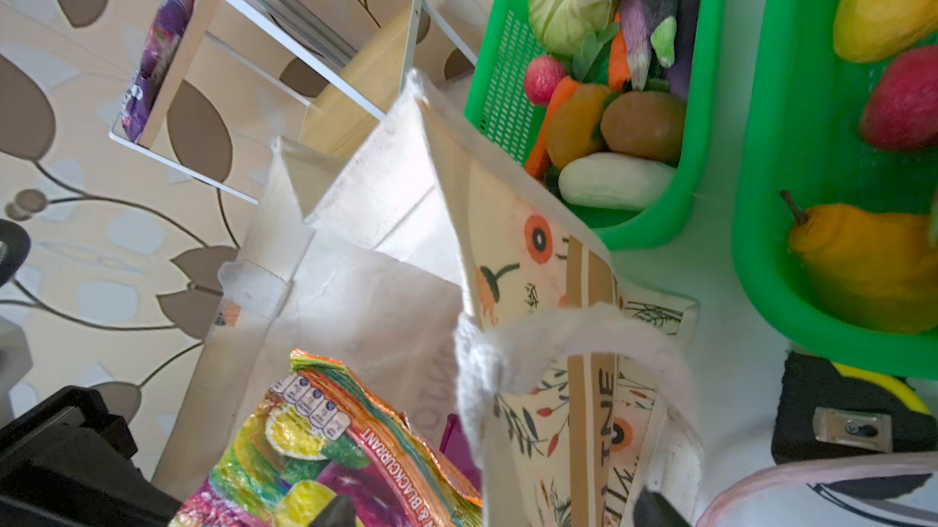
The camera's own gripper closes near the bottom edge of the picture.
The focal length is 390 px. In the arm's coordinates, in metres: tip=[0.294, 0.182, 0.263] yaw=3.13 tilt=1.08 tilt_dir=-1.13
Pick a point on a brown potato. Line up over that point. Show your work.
Brown potato: pixel (641, 127)
Where the gripper would land: (719, 499)
Gap right in the image ≈ 0.015 m, ignoring height (the point only appears left of the landing spot because of the viewpoint)
Gap up in the image ≈ 0.267 m
Image right, in the arm's axes = (cos(yaw), sin(yaw)) = (cos(3.13), sin(3.13)) = (-1.000, 0.012)
Image up, in the arm's axes = (-sin(yaw), cos(yaw)) = (-0.012, -1.000)
Move = gap right · image right + gap up · image up = 0.015 · (-1.000, 0.012) + 0.267 · (-0.012, -1.000) = (-0.018, -0.267) m
Target = tip + move = (0.294, 0.182) + (-0.018, -0.267) = (0.276, -0.085) m
Distance to move = √((-0.018)² + (-0.267)²) = 0.268 m
Lined up already (within 0.02 m)? 0.268 ≥ 0.02, so no
